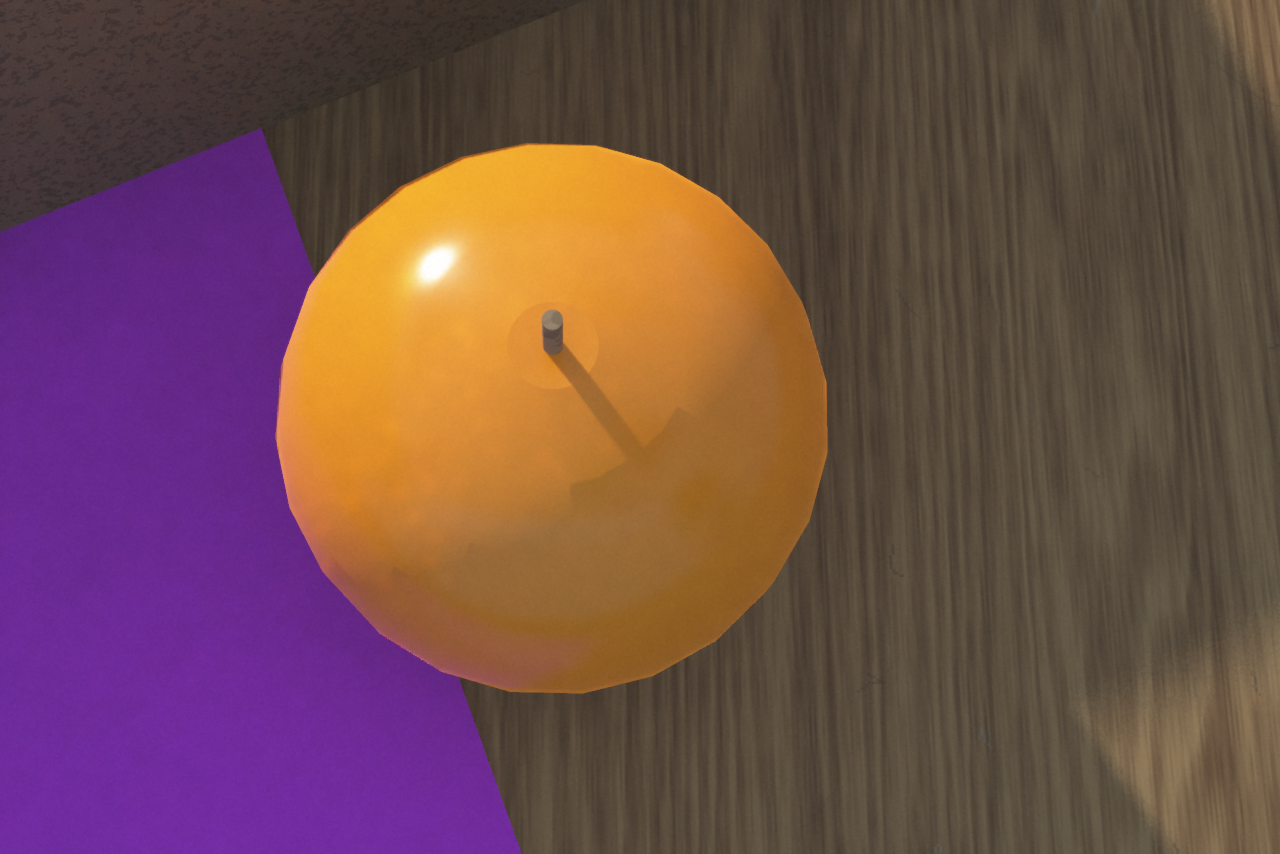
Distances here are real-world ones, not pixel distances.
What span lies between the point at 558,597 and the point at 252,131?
121mm

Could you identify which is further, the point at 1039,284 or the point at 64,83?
the point at 1039,284

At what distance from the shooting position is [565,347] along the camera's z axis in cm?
20.0

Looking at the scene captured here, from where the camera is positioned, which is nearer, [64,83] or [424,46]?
[64,83]

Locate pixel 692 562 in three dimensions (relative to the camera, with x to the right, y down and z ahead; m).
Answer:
(0.007, 0.017, 0.206)

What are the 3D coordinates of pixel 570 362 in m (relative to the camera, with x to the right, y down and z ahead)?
(-0.008, -0.008, 0.199)

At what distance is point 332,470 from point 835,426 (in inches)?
3.87

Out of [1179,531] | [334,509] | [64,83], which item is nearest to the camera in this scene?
[334,509]

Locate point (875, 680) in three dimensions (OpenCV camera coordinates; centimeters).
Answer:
(3.8, 4.1, 26.4)

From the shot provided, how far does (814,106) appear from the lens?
28.8 cm

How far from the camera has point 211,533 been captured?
0.26m

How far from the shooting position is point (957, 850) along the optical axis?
0.26m

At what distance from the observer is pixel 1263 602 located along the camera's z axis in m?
0.27

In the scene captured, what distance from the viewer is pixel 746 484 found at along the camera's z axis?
8.17 inches

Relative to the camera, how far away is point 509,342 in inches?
7.85

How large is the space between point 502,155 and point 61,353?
0.10 m

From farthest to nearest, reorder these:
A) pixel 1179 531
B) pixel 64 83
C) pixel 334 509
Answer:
pixel 1179 531
pixel 64 83
pixel 334 509

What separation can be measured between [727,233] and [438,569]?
5.9 cm

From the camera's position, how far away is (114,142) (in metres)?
0.27

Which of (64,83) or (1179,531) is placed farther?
(1179,531)

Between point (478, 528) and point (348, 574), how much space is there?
0.02 m

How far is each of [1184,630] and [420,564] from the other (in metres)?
0.13

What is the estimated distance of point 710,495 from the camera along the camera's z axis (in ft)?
0.67
